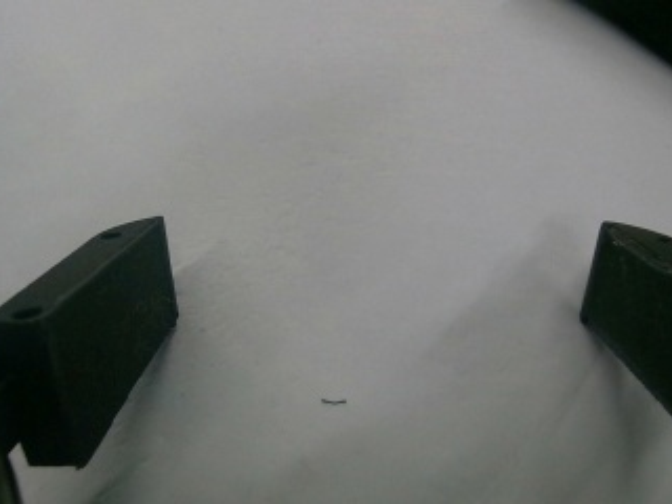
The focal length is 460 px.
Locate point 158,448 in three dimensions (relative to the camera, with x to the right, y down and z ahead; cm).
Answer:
(-3.4, 3.8, 8.8)

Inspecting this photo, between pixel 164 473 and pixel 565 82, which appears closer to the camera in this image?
pixel 164 473

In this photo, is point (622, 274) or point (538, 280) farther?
point (538, 280)

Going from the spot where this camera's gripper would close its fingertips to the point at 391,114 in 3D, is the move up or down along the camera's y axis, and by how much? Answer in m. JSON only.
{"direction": "up", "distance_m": 0.039}

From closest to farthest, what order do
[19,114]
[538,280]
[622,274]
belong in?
[622,274] < [538,280] < [19,114]

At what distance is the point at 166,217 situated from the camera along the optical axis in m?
0.110

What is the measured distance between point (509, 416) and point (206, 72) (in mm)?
117

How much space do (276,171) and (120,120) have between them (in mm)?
45

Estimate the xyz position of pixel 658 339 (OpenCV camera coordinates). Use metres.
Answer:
(0.053, 0.014, 0.072)

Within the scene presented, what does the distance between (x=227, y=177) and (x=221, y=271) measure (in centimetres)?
2.5

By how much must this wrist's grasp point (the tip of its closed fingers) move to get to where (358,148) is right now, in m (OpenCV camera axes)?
(-0.008, -0.029, 0.007)

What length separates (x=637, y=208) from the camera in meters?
0.111

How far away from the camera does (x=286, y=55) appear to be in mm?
132

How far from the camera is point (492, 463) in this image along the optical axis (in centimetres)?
8.7

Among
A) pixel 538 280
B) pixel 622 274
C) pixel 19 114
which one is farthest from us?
pixel 19 114

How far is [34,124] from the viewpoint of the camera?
12.2cm

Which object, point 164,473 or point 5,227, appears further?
point 5,227

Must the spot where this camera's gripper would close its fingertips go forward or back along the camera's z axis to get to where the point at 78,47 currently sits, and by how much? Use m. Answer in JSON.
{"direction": "forward", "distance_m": 0.023}

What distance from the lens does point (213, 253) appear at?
0.106m

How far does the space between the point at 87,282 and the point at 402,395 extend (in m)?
0.061

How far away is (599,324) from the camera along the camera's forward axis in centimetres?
8.8

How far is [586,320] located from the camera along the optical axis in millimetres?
96

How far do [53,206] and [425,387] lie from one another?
0.317ft

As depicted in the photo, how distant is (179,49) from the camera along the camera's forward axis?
0.437ft

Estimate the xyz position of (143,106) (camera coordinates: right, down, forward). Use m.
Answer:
(-0.052, -0.039, 0.125)

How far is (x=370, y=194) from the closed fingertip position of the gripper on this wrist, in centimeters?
1.7
